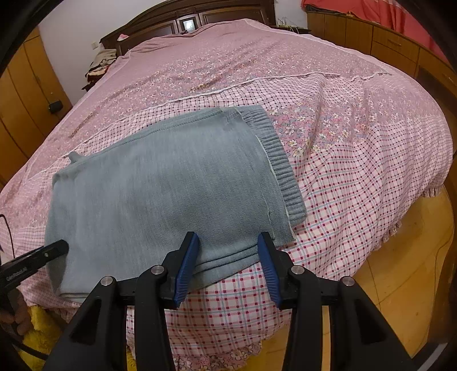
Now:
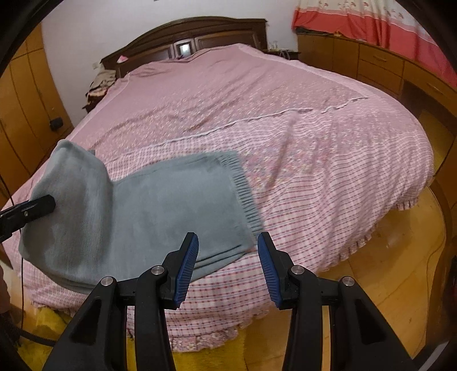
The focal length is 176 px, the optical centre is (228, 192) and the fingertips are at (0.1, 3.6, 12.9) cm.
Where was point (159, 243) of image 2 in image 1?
[159, 236]
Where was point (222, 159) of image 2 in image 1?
[243, 116]
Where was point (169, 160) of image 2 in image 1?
[171, 118]
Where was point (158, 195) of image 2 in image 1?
[155, 166]
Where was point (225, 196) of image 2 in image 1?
[251, 167]
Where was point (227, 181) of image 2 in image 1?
[253, 144]
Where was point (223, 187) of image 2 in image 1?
[248, 153]
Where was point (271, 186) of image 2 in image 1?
[308, 153]
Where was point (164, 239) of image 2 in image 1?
[166, 231]
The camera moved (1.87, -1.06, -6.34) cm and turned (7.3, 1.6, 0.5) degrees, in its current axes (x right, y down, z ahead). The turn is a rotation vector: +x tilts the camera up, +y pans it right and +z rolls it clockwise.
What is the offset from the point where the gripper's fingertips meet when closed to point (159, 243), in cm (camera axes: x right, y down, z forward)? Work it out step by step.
In image 1: (159, 236)
Lens distortion: too large to triangulate
Depth ~ 17.7 cm
Right of the camera ~ -7.6 cm
Down from the camera ~ 5.6 cm
Offset = (right, down, depth) - fingertips = (-7.6, 5.6, 17.7) - (0.1, 3.6, 12.9) = (-7.7, 2.0, 4.8) cm
Between the fingers? no
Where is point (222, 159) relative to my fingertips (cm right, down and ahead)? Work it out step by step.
In image 1: (243, 116)
Lens distortion: too large to triangulate
Depth ~ 23.2 cm
Right of the camera = (x - centre x) * depth / focal length = (222 - 228) * 23.2 / 176 = -0.8 cm
Down from the camera = (y - centre y) * depth / focal length = (159 - 192) * 23.2 / 176 = -4.4 cm
Offset = (right, down, depth) - fingertips = (-0.8, -4.4, 23.2) - (0.1, 3.6, 12.9) = (-0.9, -8.0, 10.3) cm
Between the fingers? no
